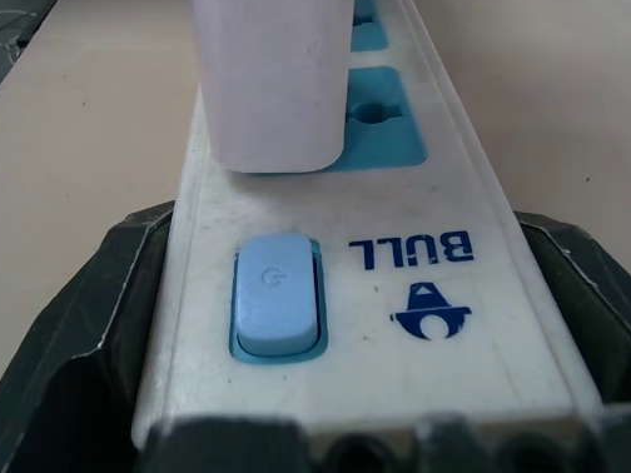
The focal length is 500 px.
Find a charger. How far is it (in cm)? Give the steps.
Position in the image: (266, 21)
Edge pixels: (194, 22), (352, 22)
Apparent span = 352 - 194 = 158 px
Real span ≈ 2.3 cm
Distance from the camera = focal length · real span / apparent span = 500 · 2.3 / 158 = 7.3 cm
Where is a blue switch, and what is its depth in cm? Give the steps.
Position in the image: (273, 295)
Edge pixels: (276, 234), (276, 356)
Apparent span = 356 - 234 = 122 px
Real span ≈ 1.8 cm
Distance from the camera = focal length · real span / apparent span = 500 · 1.8 / 122 = 7.4 cm
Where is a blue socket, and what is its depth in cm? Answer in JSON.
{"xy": [383, 129], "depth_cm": 9.4}
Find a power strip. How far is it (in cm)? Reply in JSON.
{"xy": [452, 284], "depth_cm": 6.9}
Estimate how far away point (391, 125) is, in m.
0.10
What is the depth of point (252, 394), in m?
0.06
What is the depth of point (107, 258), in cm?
7.3
